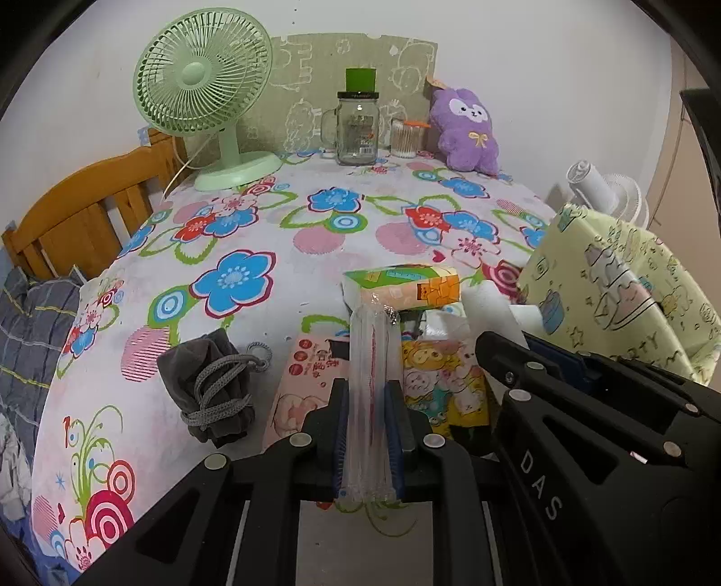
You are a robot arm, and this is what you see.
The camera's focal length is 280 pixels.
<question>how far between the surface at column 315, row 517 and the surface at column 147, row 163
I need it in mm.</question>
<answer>Roughly 698 mm.</answer>
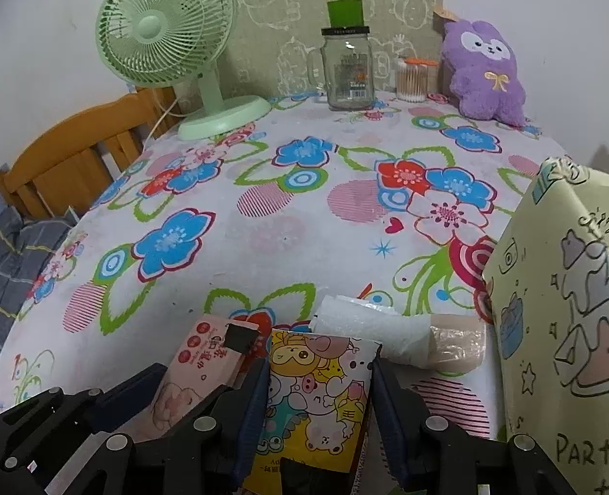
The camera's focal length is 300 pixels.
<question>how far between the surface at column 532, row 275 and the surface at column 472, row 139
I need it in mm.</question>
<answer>Roughly 301 mm.</answer>
